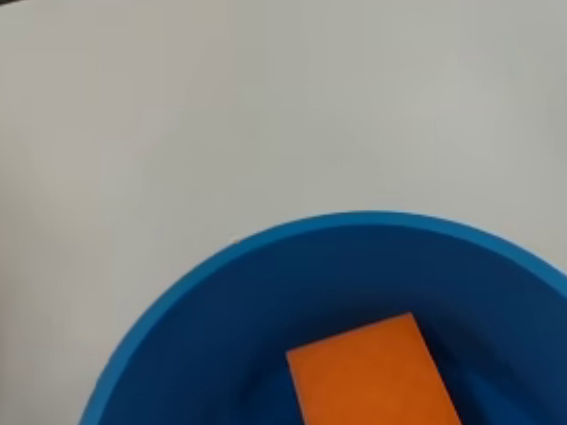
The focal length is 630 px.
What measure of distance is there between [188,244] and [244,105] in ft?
0.432

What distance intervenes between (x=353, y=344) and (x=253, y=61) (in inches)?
11.66

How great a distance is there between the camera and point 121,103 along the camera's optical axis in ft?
1.592

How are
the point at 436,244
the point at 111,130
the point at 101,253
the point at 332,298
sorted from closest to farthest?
the point at 436,244, the point at 332,298, the point at 101,253, the point at 111,130

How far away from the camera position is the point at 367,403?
0.249 meters

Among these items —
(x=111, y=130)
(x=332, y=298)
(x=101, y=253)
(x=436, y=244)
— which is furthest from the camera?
(x=111, y=130)

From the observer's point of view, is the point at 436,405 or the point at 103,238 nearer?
the point at 436,405

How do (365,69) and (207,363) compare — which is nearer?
(207,363)

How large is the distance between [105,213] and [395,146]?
191mm

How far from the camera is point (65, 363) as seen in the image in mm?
334

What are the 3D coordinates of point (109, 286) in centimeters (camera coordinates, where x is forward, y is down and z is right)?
(36.6, 4.2, -9.9)

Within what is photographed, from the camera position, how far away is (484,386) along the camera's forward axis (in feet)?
0.875

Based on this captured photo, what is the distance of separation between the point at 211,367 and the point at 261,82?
275mm

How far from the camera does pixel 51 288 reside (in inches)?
14.61

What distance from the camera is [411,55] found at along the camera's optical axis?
47.4 centimetres

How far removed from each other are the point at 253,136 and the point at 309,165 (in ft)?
0.169

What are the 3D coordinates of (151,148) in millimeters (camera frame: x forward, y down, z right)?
(443, -44, -92)

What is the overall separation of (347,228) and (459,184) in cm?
17.5

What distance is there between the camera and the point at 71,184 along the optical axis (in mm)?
430

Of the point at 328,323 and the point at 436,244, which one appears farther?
the point at 328,323

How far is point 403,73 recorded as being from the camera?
0.460m

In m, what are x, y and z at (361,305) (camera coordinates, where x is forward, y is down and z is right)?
(0.268, 0.040, 0.033)

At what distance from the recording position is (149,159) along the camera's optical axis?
437mm
